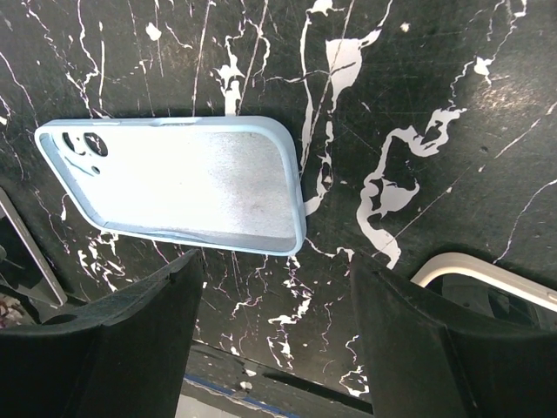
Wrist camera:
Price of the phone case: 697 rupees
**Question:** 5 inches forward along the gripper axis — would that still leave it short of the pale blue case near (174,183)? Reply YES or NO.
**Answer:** NO

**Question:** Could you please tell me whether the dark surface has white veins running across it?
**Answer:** Yes, the dark surface has white veins across it.

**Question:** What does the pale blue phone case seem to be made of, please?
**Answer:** Plastic or silicone

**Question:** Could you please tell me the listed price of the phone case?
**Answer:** 697 rupees

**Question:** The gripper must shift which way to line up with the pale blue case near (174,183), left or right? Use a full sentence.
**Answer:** To center on the pale blue case near (174,183), the arm must translate left.

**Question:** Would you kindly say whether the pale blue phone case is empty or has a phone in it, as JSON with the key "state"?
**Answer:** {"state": "empty"}

